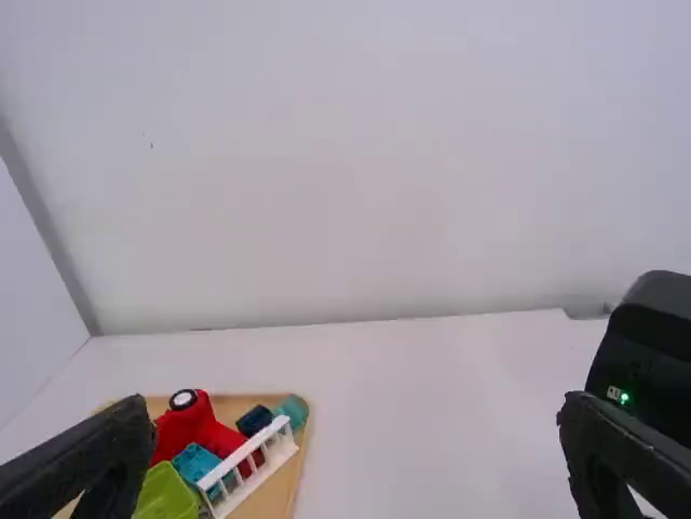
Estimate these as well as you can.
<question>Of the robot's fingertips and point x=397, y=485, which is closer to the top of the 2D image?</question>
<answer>the robot's fingertips</answer>
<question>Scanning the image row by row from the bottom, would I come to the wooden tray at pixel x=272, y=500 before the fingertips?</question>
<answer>yes</answer>
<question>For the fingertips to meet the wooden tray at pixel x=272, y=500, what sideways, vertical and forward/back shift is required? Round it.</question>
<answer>0.07m left, 0.28m down, 0.17m forward</answer>
